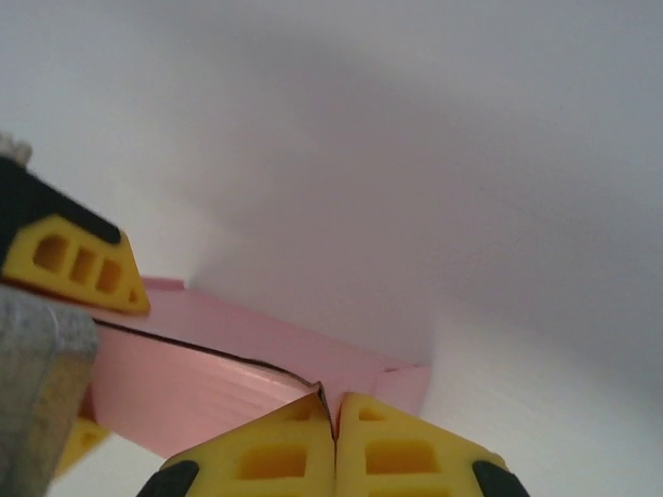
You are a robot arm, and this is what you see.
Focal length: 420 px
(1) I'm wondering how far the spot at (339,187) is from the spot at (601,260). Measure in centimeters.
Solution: 13.3
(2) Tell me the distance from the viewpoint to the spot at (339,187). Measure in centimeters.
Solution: 23.8
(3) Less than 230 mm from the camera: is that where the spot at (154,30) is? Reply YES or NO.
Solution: NO
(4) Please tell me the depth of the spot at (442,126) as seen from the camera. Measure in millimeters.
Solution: 226
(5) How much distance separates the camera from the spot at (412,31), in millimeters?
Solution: 246
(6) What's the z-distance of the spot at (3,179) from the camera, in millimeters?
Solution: 107
